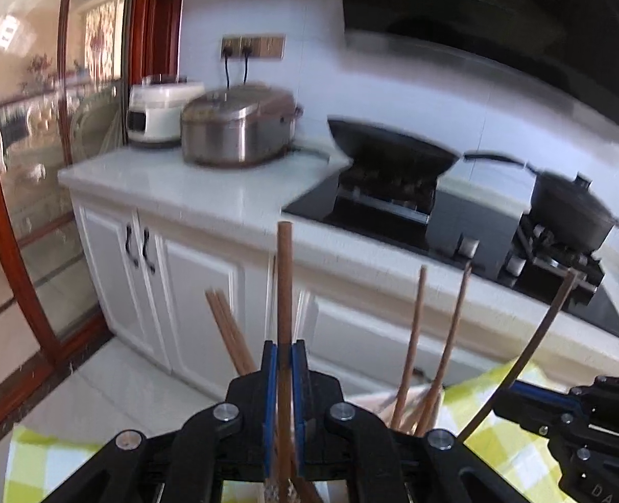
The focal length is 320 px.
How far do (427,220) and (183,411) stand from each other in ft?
3.286

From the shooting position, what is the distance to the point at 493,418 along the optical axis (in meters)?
0.344

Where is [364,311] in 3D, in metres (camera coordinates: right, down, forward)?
(0.099, 0.105, 0.549)

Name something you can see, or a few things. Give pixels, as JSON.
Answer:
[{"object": "thin dark stick", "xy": [537, 341]}, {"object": "lidded pot", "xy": [577, 214]}, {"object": "upright brown wooden chopstick", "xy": [284, 285]}]

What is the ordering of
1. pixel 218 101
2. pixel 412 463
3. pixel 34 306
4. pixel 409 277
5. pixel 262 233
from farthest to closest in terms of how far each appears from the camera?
1. pixel 34 306
2. pixel 218 101
3. pixel 262 233
4. pixel 409 277
5. pixel 412 463

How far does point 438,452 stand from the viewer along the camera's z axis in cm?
5.9

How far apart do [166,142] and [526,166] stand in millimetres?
1027

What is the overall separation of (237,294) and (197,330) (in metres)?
0.234

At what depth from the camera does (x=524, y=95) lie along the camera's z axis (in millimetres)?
689

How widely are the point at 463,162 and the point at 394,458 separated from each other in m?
0.986

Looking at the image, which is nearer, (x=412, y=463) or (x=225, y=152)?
(x=412, y=463)

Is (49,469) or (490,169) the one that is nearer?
(49,469)

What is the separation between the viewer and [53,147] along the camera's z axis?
2.643 feet

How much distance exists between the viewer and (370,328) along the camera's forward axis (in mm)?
556

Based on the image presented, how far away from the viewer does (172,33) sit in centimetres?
96.5

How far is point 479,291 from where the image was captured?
443 millimetres

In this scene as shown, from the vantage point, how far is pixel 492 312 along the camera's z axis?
0.414m

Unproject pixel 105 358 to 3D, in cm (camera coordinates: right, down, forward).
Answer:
(-86.8, 44.7, 108.5)
